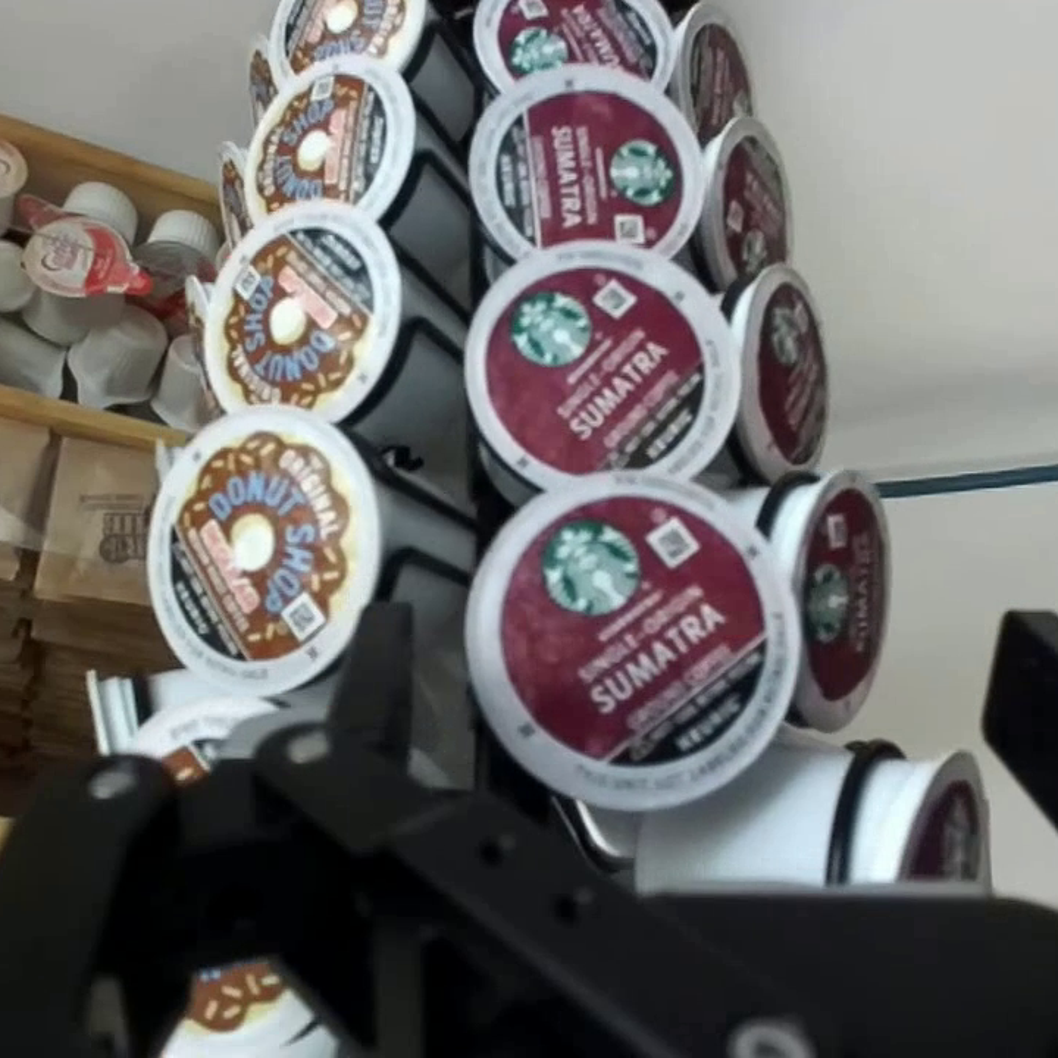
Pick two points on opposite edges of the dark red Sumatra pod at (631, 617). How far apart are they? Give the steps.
True span ≈ 5.0 cm
Edges: (631, 473), (631, 810)
Span in the image = 810 - 473 = 337 px
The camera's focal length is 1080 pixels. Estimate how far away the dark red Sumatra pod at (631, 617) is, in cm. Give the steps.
Depth = focal length · true span / span in the image = 1080 · 5.0 / 337 = 16.0 cm
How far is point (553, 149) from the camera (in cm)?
22.2
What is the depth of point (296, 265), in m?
0.208
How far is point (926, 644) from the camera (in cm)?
71.2
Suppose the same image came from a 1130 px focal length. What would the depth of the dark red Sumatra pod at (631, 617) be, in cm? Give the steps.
Depth = focal length · true span / span in the image = 1130 · 5.0 / 337 = 16.8 cm
